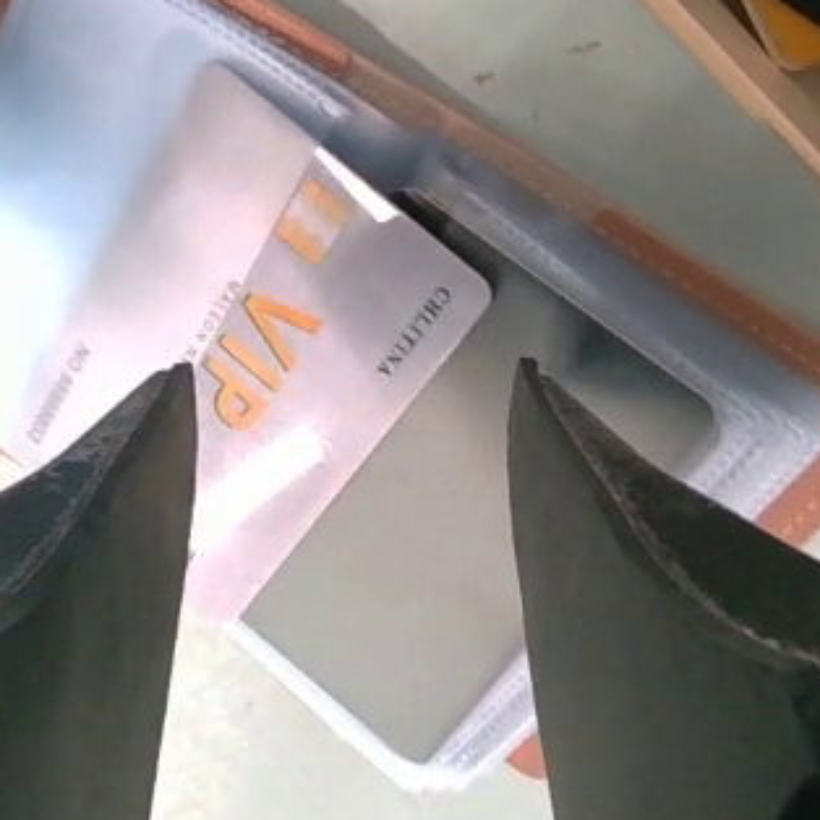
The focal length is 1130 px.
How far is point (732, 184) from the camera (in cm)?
16.2
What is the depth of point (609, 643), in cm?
9.0
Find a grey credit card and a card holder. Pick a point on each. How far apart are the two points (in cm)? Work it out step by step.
Grey credit card: pixel (272, 278), depth ~ 17.3 cm
Card holder: pixel (9, 118), depth ~ 17.6 cm
Gap across the image ~ 4.8 cm
Depth gap = 17.6 - 17.3 = 0.3 cm
Distance = sqrt(gap across the image**2 + depth gap**2) = sqrt(4.8**2 + 0.3**2) = 4.8 cm
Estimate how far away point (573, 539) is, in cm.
10.4
